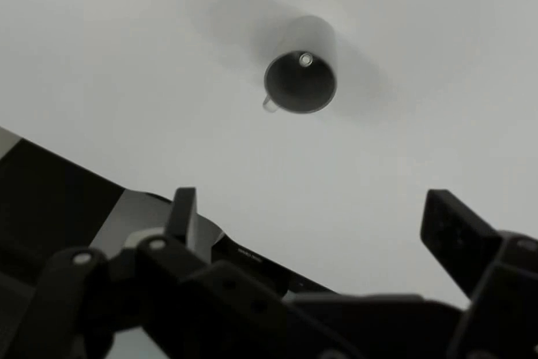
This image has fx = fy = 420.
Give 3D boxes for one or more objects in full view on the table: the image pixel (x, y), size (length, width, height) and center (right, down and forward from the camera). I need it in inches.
- white mug: [301, 78]; [4.3, 3.2, 5.5]; [1.7, -5.6, 21.3] in

